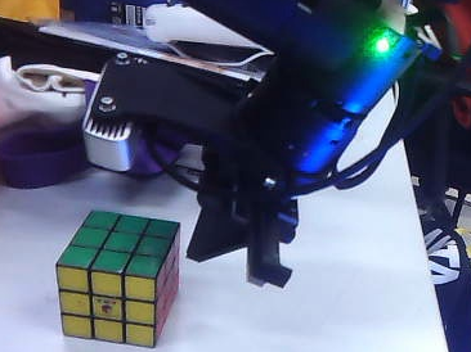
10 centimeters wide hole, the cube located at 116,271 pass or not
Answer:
yes
